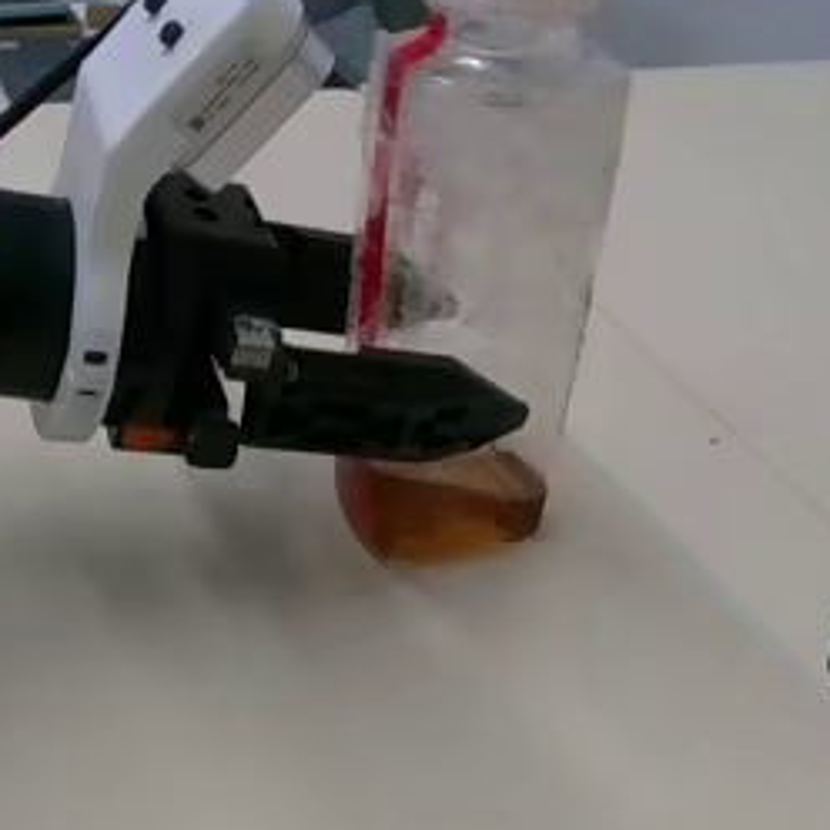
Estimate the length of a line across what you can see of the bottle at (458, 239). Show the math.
Actual size: about 6.2 cm
Endpoints: (361, 231), (598, 251)
Size in pixels = sqrt((598 - 361)^2 + (251 - 231)^2) = 238 px
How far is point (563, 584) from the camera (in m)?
0.364
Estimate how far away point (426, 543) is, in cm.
36.9
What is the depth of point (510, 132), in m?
0.311
